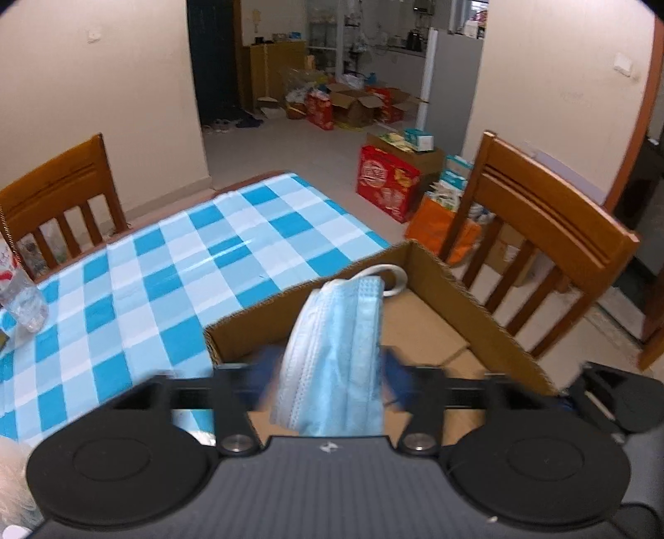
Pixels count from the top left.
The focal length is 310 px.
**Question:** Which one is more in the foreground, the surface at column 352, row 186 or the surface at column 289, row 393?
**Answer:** surface at column 289, row 393

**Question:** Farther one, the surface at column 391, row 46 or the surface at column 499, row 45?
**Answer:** surface at column 391, row 46

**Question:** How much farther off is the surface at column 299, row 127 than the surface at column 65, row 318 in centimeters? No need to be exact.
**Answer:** 255

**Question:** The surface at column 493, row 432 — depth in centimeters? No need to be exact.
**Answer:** 6

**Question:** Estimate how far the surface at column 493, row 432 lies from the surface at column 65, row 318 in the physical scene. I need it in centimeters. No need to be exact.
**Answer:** 52

